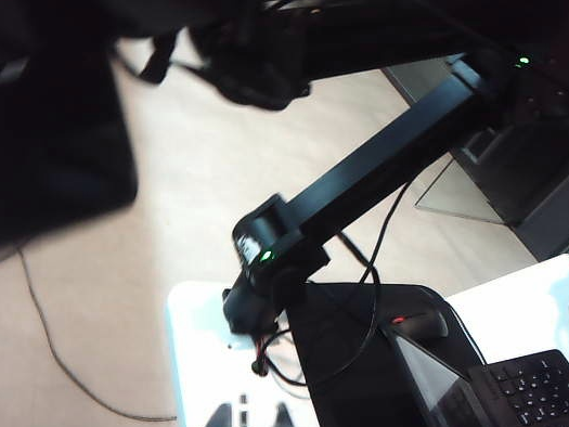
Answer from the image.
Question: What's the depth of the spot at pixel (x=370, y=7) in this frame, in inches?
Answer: 13.1in

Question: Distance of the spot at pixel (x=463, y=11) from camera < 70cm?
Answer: Yes

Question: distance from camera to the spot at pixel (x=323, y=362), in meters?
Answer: 0.533m

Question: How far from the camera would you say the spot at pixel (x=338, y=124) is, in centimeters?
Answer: 327.6cm

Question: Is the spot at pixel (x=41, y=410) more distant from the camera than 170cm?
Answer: No

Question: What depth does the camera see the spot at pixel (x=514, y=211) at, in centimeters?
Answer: 344.4cm

